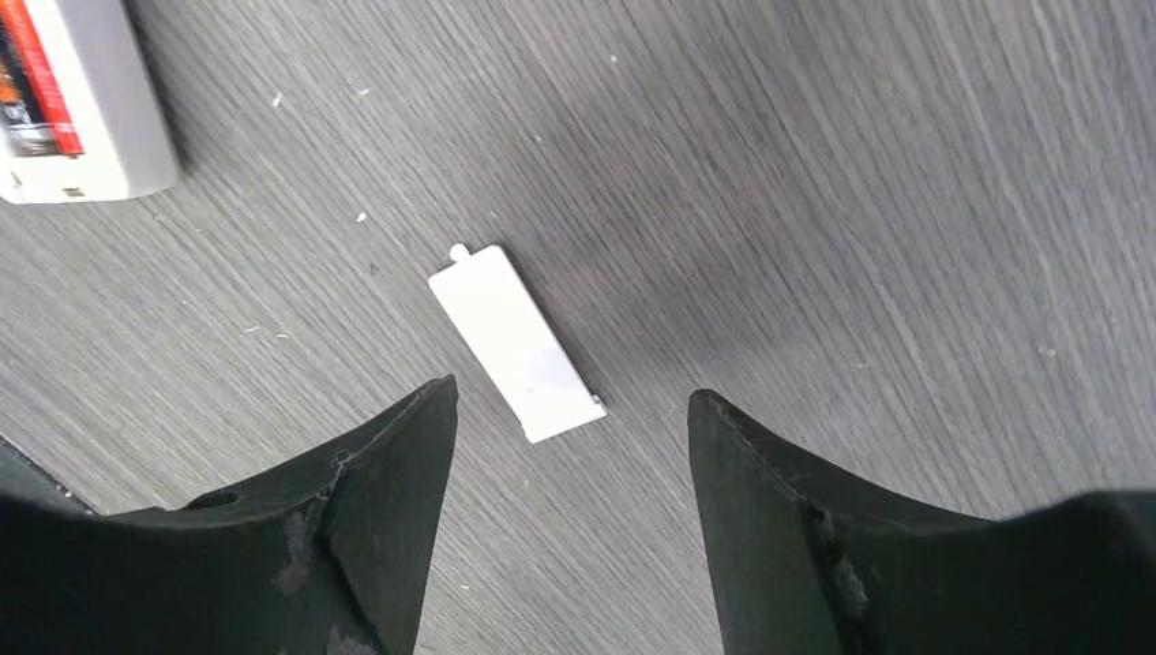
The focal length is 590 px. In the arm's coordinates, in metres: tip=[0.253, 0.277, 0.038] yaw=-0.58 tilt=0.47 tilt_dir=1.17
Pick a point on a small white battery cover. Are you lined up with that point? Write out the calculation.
Small white battery cover: pixel (518, 341)
Where the gripper would land: (579, 351)
Gap right in the picture: about -0.017 m
Gap up in the picture: about 0.003 m
Picture right, in the arm's axes = (cos(yaw), sin(yaw)) = (cos(-0.58), sin(-0.58)) = (0.836, -0.548)
Picture up, in the arm's axes = (-sin(yaw), cos(yaw)) = (0.548, 0.836)
Move = gap right * picture right + gap up * picture up = -0.017 * (0.836, -0.548) + 0.003 * (0.548, 0.836) = (-0.013, 0.012) m
Target = tip + move = (0.253, 0.277) + (-0.013, 0.012) = (0.240, 0.289) m
Distance to move = sqrt((-0.013)^2 + 0.012^2) = 0.018 m
Lined up (within 0.02 m)? 0.018 < 0.02, so yes
